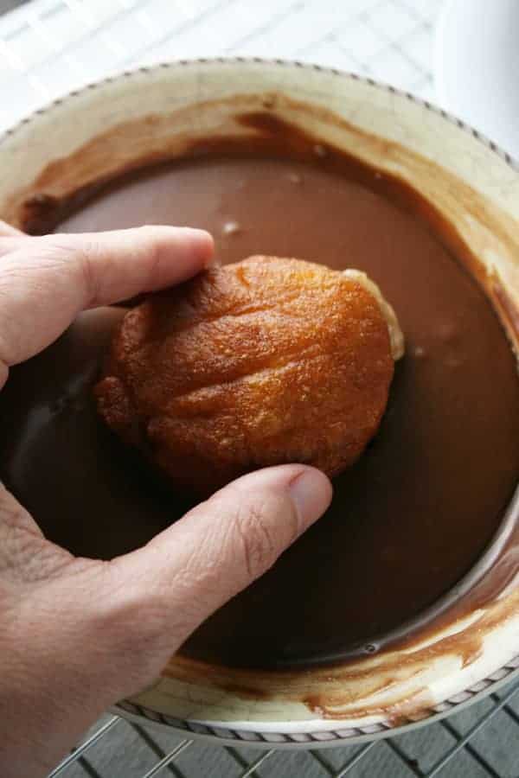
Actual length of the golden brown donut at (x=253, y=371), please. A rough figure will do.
87 mm.

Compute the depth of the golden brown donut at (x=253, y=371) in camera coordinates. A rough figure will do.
350 mm.

